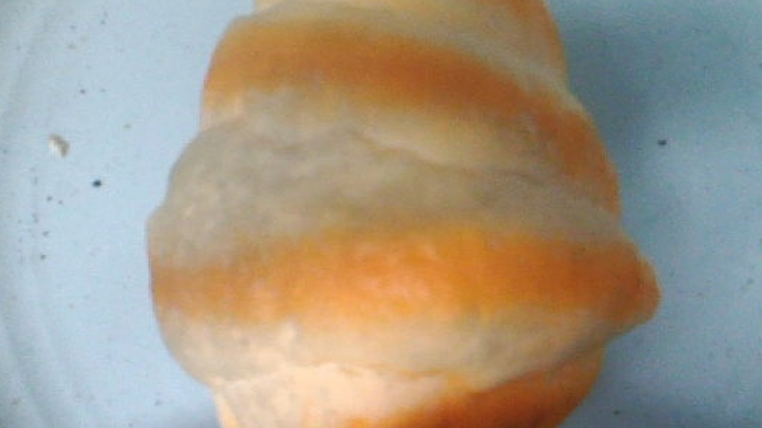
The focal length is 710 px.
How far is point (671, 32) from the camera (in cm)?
15.3
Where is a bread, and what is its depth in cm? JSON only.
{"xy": [397, 270], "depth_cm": 9.1}
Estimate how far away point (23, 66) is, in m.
0.15
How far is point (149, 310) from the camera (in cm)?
14.8
